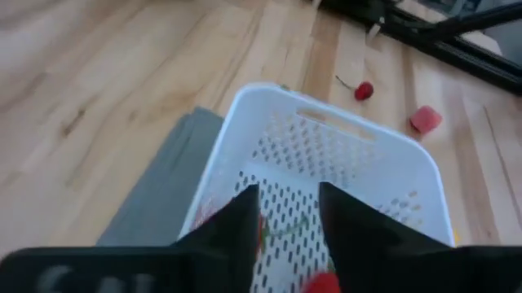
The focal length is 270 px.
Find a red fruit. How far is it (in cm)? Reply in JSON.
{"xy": [426, 119], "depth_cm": 32.8}
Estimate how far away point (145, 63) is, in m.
0.269
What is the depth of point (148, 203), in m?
0.198
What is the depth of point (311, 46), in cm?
36.7
